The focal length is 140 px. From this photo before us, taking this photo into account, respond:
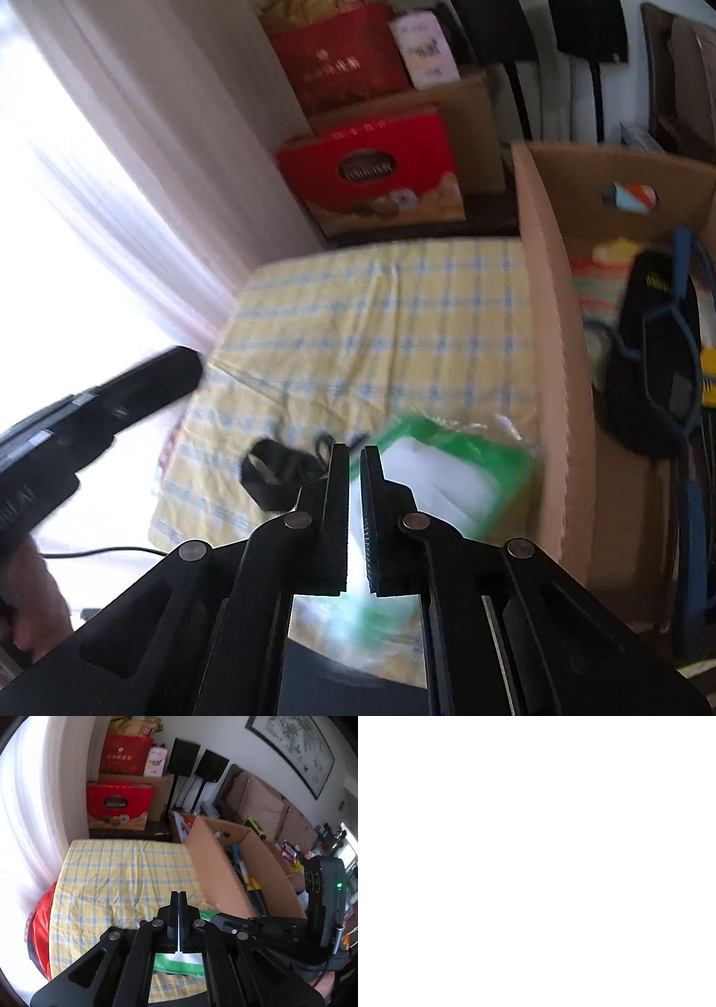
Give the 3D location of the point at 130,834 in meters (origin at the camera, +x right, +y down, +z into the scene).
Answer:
(-0.242, -0.132, 0.670)

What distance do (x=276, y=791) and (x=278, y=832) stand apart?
433 mm

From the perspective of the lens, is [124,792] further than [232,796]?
No

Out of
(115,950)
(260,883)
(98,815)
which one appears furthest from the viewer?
(98,815)

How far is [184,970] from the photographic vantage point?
18.6 centimetres

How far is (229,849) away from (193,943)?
1.597 ft

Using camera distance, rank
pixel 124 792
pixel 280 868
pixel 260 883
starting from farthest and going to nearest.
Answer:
1. pixel 124 792
2. pixel 260 883
3. pixel 280 868

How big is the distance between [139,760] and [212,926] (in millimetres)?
698

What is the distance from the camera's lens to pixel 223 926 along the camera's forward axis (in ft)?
0.472

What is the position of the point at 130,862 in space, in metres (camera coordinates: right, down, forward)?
(-0.120, 0.004, 0.336)

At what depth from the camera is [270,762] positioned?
83.8 cm

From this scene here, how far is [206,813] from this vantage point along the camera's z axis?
1050 millimetres

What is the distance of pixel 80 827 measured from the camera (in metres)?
0.424

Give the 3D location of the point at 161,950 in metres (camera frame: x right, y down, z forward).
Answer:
(-0.009, 0.051, 0.066)

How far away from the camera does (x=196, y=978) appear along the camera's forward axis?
0.193m

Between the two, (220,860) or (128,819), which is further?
(128,819)

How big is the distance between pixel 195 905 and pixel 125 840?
26.0cm

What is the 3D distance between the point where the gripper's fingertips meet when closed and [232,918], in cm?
7.5

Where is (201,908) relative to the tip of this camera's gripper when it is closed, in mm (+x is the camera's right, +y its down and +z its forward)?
(57, 79, 181)

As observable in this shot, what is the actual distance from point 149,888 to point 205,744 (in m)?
1.064

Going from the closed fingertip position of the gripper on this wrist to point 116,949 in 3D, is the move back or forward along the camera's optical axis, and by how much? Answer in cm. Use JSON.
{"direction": "back", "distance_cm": 7.4}

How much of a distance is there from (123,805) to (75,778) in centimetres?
28.8

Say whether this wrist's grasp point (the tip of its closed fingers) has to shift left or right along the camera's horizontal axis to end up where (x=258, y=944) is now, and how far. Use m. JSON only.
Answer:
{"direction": "right", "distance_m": 0.043}

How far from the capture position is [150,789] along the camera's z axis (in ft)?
1.770

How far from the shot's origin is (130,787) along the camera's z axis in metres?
0.507

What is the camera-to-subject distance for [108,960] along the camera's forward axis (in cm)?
4.6

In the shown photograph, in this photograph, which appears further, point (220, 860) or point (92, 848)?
point (92, 848)
